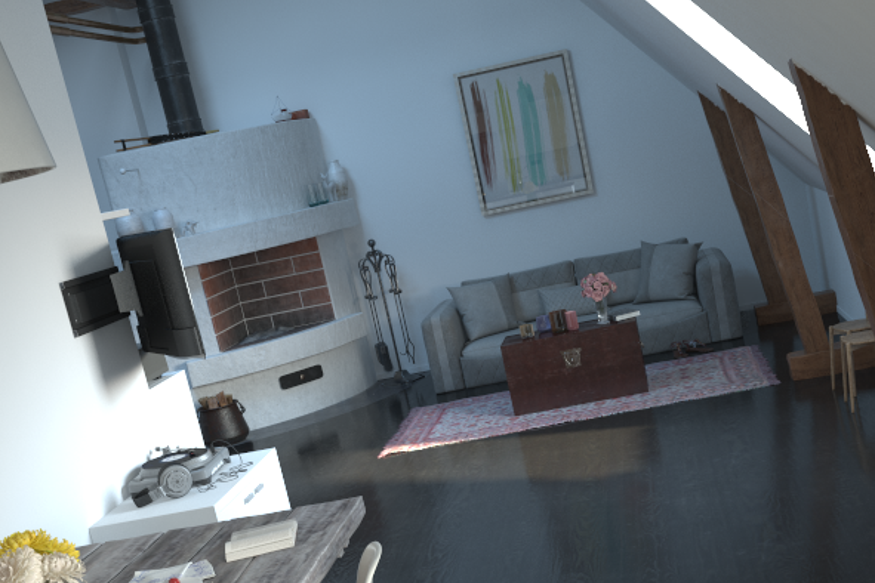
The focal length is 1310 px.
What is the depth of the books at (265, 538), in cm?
398.1
